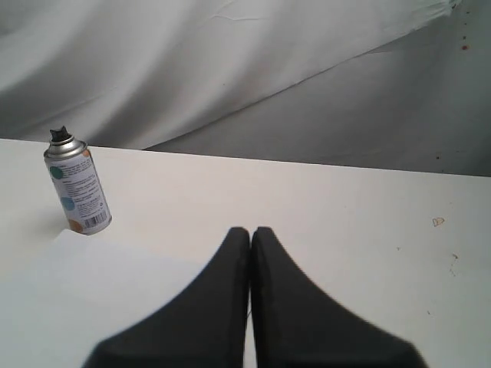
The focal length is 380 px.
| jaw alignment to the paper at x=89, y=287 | 191 mm to the left; 230 mm down. |
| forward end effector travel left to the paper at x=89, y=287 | 294 mm. |
